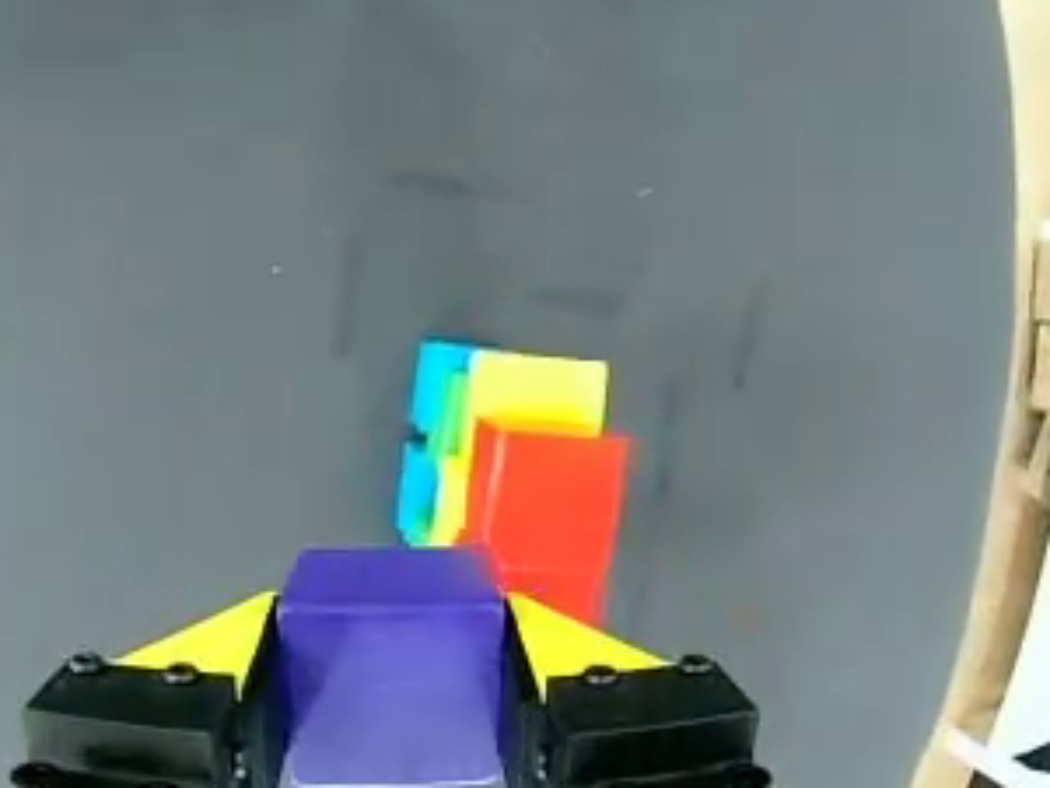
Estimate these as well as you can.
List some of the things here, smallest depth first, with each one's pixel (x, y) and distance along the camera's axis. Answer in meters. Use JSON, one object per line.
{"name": "yellow block", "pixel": [225, 642], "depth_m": 0.093}
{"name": "yellow block", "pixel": [554, 642], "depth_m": 0.094}
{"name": "red block", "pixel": [547, 506], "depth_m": 0.156}
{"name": "yellow block", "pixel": [516, 390], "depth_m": 0.182}
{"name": "yellow block", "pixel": [453, 474], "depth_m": 0.198}
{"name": "blue block", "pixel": [439, 362], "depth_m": 0.246}
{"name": "blue block", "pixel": [418, 481], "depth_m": 0.247}

